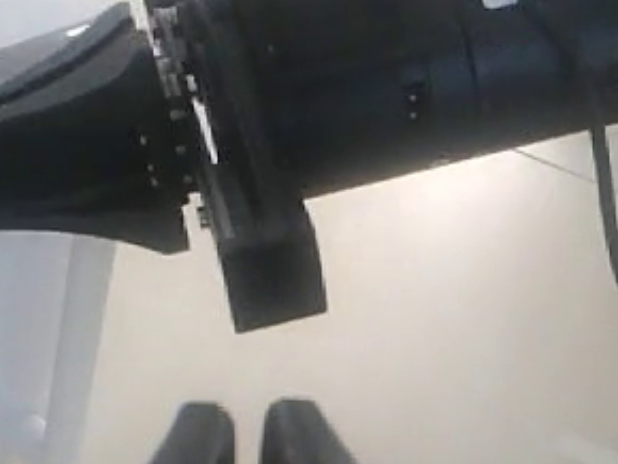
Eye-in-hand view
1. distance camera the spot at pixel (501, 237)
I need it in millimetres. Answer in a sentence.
Seen from the camera, the spot at pixel (501, 237) lies at a depth of 772 millimetres.
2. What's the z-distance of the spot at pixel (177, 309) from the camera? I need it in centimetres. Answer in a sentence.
From the viewpoint of this photo, the spot at pixel (177, 309) is 63.7 centimetres away.
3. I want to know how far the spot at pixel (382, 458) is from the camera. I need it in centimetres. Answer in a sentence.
Seen from the camera, the spot at pixel (382, 458) lies at a depth of 58.1 centimetres.
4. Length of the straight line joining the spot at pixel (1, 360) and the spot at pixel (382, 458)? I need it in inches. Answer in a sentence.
A straight line from the spot at pixel (1, 360) to the spot at pixel (382, 458) would be 9.6 inches long.
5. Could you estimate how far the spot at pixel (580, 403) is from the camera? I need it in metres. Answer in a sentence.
The spot at pixel (580, 403) lies at roughly 0.652 metres from the camera.
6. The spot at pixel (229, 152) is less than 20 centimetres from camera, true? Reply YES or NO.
NO
